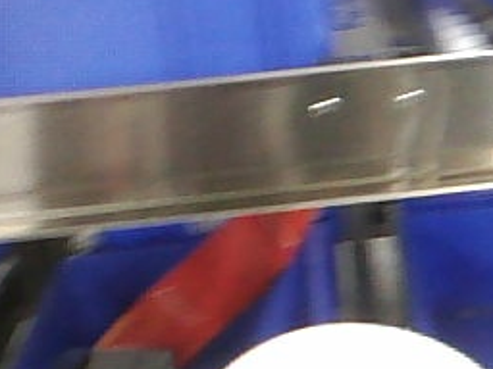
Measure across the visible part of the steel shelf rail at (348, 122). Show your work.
Actual size ≈ 9.4 cm
Edges: (342, 66), (357, 200)
Apparent size = √((357 - 342)² + (200 - 66)²) = 135 px
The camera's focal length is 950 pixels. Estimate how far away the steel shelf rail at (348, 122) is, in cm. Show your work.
Depth = focal length · actual size / apparent size = 950 · 9.4 / 135 = 66.1 cm
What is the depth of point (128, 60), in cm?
63.6
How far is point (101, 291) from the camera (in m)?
1.246
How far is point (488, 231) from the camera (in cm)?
130.1
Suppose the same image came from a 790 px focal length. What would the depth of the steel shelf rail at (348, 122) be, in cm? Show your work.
Depth = focal length · actual size / apparent size = 790 · 9.4 / 135 = 55.0 cm
